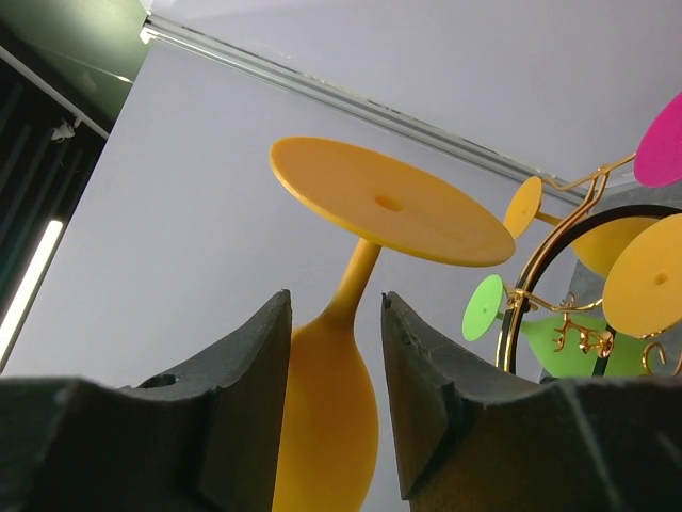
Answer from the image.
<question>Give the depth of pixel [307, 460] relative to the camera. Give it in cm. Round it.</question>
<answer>Approximately 13cm.</answer>
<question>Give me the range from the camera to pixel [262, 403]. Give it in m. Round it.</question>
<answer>Approximately 0.09m.</answer>
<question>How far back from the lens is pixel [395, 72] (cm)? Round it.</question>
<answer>Approximately 68cm.</answer>
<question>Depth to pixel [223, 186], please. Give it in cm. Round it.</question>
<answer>Approximately 82cm.</answer>
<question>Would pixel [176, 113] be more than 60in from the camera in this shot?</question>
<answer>No.</answer>
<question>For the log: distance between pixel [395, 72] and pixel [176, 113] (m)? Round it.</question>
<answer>Approximately 0.44m.</answer>
